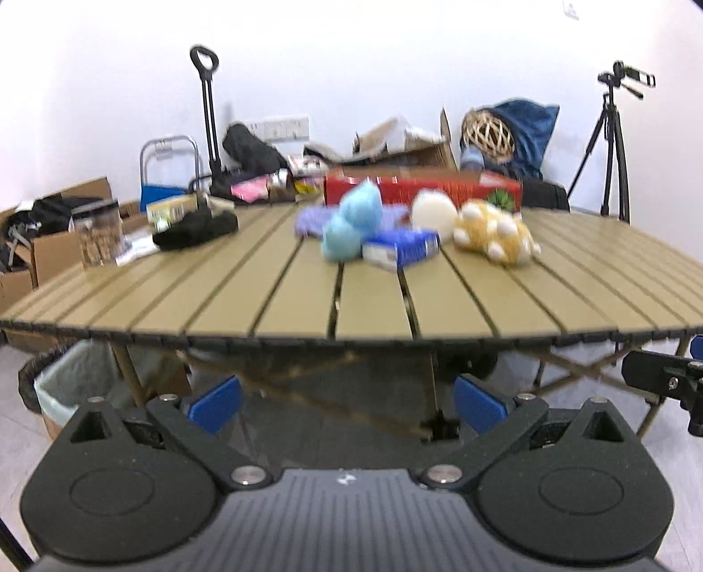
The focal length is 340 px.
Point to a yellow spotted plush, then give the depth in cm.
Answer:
(496,237), 34.5 cm

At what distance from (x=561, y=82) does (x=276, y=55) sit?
121.1cm

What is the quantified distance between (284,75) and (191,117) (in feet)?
1.399

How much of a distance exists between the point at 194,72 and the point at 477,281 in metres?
1.410

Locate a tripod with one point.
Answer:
[613, 143]

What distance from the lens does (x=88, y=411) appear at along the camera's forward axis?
0.226 ft

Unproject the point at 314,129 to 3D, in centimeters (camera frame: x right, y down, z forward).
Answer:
(-14.3, -60.7, 120.1)

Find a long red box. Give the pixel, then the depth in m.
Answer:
(421, 183), 0.510 m

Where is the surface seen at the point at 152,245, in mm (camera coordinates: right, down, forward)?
(-322, -67, 473)

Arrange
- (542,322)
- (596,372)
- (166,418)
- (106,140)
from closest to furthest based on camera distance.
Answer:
(166,418)
(542,322)
(596,372)
(106,140)

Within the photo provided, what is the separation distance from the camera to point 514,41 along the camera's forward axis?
0.994 meters

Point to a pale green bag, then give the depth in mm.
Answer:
(77,385), 455 mm

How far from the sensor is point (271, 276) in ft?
1.121

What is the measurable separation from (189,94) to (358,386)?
4.285ft

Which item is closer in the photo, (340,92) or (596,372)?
(596,372)

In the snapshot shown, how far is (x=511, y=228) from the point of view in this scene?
33.2cm

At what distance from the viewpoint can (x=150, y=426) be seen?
2.99 inches

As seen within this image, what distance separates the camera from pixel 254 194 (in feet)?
2.821

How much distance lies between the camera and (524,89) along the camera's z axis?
42.58 inches

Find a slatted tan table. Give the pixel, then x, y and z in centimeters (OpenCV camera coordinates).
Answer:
(373,304), at (1.8, 1.5, 27.7)

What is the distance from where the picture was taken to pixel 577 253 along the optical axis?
40.2 cm

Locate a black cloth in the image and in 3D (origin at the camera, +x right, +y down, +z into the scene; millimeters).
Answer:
(196, 230), at (-225, -82, 448)

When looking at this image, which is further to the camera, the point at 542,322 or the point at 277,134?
the point at 277,134
